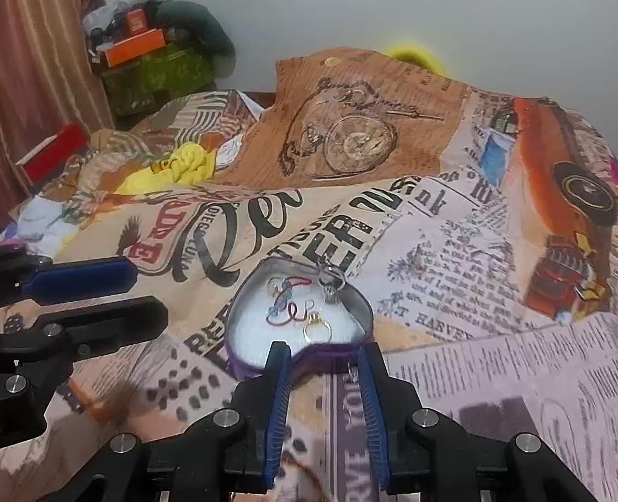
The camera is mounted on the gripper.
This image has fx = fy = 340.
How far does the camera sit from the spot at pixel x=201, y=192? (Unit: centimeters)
48.0
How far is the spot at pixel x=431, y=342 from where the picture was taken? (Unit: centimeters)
23.9
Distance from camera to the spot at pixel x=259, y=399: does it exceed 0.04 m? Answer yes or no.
yes
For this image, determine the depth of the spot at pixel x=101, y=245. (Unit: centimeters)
36.8
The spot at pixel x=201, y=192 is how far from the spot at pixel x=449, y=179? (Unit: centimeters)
34.9
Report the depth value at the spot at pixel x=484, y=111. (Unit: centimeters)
63.4
